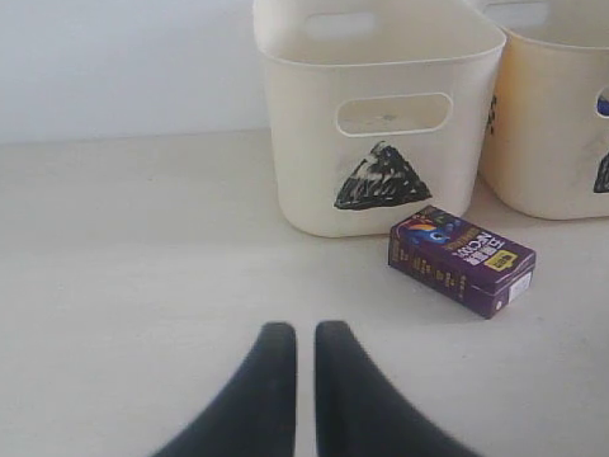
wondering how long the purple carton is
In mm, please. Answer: 93 millimeters
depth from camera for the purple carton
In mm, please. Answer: 399 millimeters
